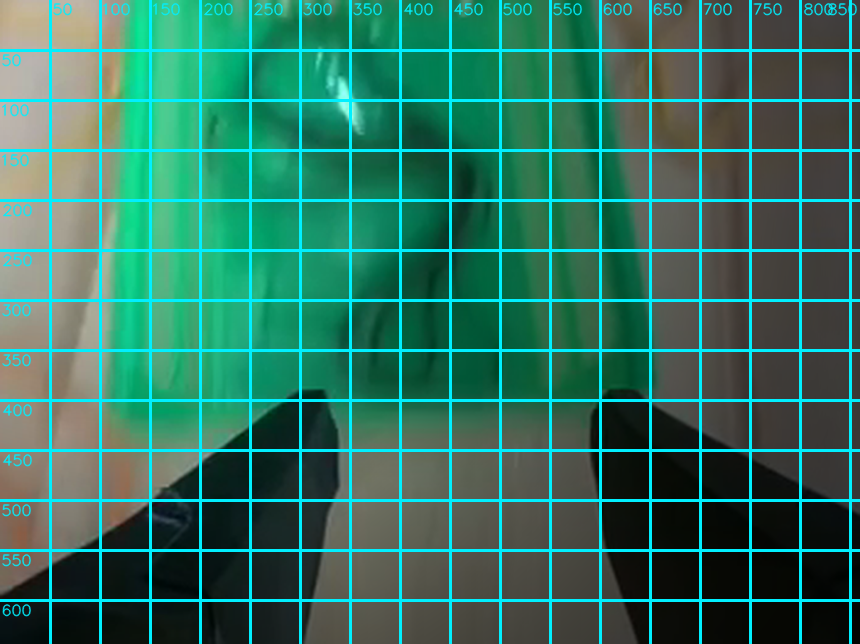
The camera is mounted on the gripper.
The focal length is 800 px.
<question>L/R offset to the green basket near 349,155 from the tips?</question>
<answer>Left by 26 mm</answer>
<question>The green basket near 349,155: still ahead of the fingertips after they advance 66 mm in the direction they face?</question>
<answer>Yes</answer>
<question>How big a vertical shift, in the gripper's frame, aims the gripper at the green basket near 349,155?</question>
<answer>Up by 10 mm</answer>
